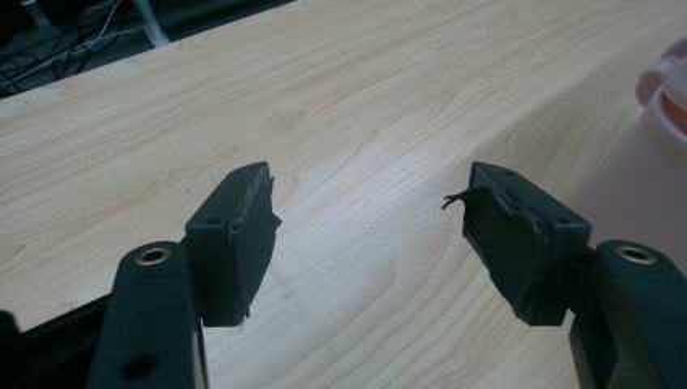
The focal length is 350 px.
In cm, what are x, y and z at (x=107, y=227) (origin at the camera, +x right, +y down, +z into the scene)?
(-16.9, 2.4, 25.1)

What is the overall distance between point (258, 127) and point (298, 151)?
0.154 ft

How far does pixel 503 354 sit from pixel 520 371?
12 mm

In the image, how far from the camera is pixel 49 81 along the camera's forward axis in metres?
1.34

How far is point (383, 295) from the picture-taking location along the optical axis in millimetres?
224

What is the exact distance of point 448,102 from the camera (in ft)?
1.08

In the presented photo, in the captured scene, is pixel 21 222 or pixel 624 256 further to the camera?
pixel 21 222

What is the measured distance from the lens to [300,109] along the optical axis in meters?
0.32

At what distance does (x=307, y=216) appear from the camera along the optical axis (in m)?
0.26

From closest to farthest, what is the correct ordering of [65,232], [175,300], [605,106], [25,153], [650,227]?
[175,300], [650,227], [65,232], [25,153], [605,106]

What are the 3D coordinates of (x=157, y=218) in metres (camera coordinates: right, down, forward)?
(-0.135, 0.017, 0.256)

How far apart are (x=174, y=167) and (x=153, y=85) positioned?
116 millimetres

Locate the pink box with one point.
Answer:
[648, 162]

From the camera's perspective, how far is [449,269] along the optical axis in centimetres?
23.4

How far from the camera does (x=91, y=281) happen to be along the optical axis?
8.96 inches

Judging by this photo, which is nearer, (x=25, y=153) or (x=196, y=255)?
(x=196, y=255)

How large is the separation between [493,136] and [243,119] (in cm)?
22.1

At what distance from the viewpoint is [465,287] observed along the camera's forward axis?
0.23 metres
